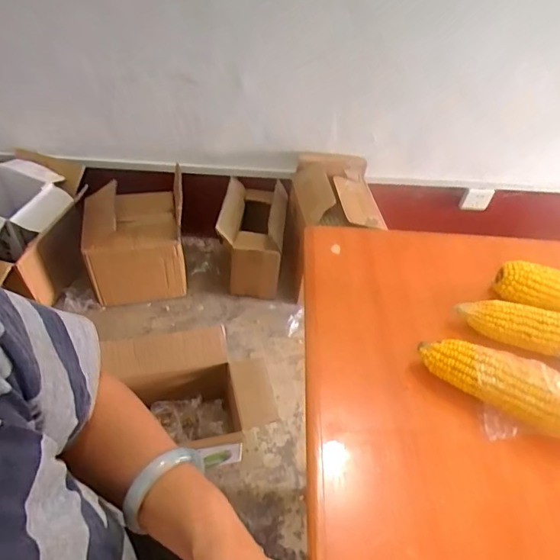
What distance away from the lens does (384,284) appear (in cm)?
58.9

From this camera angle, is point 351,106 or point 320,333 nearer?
point 320,333

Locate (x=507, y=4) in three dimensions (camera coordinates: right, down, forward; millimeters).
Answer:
(525, -636, 1049)

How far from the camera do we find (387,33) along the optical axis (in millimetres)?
1007

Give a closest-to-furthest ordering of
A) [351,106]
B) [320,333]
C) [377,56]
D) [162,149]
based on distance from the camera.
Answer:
[320,333] → [377,56] → [351,106] → [162,149]

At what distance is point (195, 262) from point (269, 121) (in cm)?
52.6

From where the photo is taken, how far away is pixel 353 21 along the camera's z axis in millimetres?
911

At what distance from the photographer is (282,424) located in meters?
1.206

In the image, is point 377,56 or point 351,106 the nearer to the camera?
point 377,56

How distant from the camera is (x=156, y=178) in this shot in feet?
4.615

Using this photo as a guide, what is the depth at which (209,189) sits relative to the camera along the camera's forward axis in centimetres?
142.5

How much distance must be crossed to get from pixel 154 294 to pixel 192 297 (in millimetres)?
117

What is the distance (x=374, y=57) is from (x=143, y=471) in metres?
1.005

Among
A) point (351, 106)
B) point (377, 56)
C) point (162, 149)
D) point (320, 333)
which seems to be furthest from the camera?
point (162, 149)

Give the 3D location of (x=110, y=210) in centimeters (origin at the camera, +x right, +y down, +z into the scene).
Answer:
(-50.3, -20.7, 134.6)

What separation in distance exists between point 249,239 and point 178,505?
3.340ft

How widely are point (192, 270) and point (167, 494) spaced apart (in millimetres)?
1176

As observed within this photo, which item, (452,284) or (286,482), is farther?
(286,482)

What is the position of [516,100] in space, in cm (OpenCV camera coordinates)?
(64.3, -48.9, 123.7)

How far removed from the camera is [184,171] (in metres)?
1.395

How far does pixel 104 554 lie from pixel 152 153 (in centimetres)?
123.8

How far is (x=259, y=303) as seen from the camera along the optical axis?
143.2 cm

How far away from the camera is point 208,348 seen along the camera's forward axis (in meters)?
1.076
